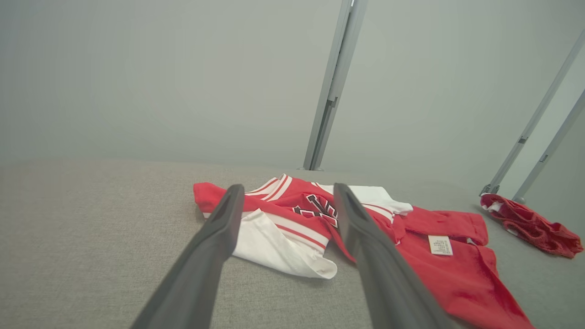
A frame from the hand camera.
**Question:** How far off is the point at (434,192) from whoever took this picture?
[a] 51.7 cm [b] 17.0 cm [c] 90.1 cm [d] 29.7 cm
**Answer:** [a] 51.7 cm

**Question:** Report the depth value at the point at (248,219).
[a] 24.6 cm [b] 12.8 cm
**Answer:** [a] 24.6 cm

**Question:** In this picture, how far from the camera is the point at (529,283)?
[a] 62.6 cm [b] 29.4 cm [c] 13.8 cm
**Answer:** [b] 29.4 cm

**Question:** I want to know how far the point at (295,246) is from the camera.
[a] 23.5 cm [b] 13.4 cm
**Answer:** [a] 23.5 cm

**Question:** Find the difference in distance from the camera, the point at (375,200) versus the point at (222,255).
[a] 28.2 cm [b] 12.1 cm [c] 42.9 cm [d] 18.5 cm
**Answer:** [a] 28.2 cm

